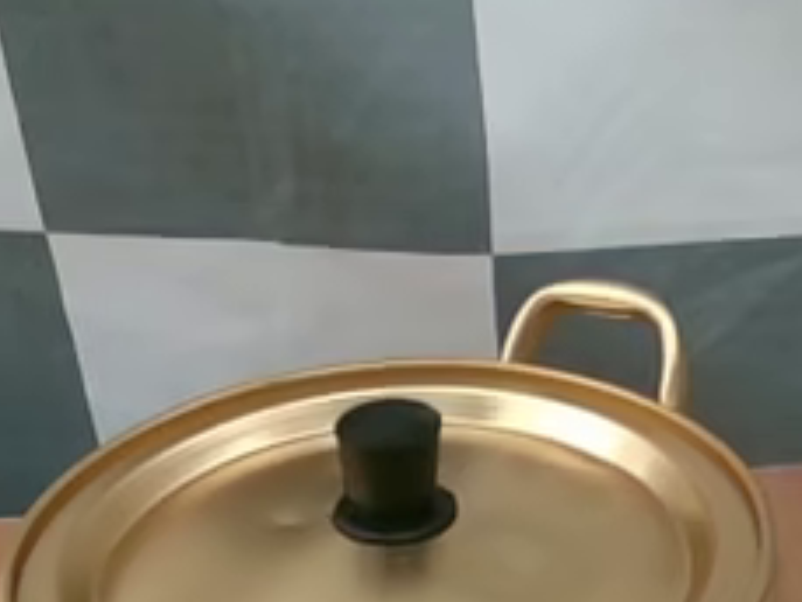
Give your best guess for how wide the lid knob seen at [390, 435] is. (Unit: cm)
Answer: about 2.1 cm
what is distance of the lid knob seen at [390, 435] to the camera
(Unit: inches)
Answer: about 11.9 in
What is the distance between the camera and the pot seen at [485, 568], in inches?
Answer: about 11.7 in
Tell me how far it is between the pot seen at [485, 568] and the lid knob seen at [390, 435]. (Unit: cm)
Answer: about 3.6 cm
